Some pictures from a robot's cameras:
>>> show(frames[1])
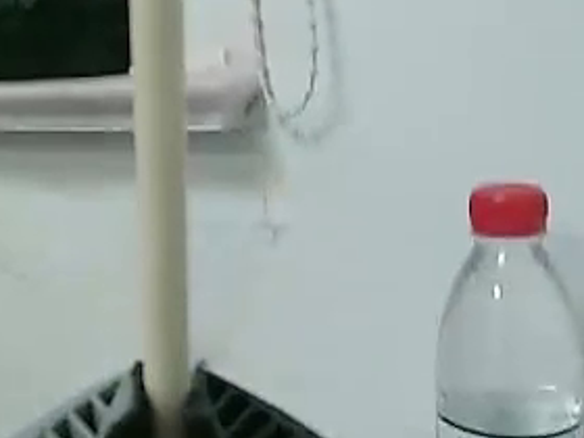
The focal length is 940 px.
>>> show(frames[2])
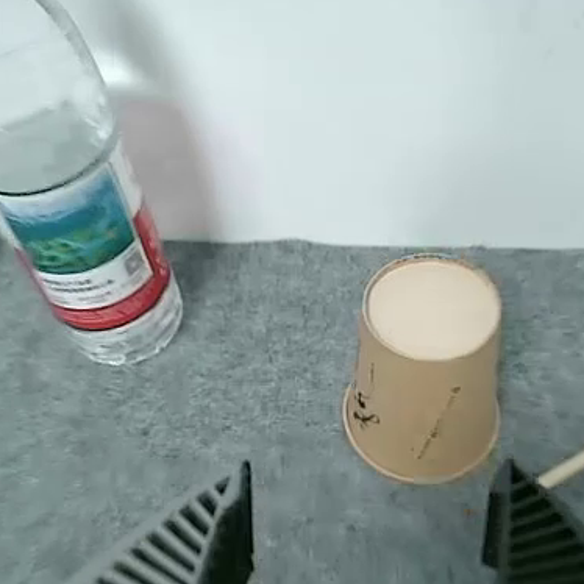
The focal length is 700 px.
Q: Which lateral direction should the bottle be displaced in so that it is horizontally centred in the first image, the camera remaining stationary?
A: Left
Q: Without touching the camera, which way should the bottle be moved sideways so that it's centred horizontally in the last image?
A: Right
